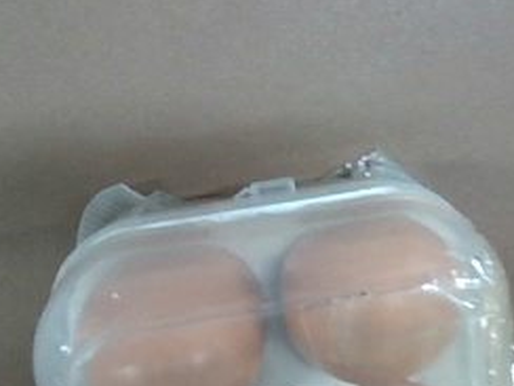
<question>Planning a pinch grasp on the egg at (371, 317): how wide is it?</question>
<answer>3.5 cm</answer>
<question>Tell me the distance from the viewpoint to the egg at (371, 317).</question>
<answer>17.4 cm</answer>
